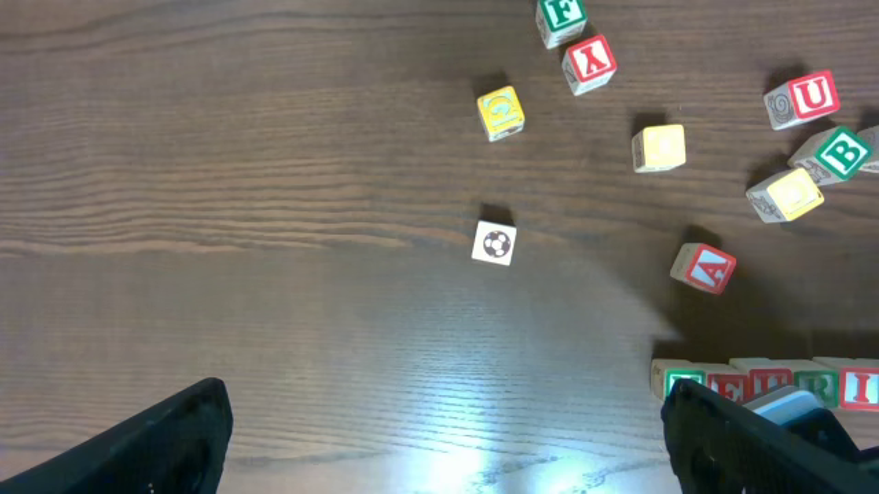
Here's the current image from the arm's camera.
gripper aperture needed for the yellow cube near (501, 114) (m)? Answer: ~0.031 m
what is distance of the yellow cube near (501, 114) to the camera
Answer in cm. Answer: ~35.1 cm
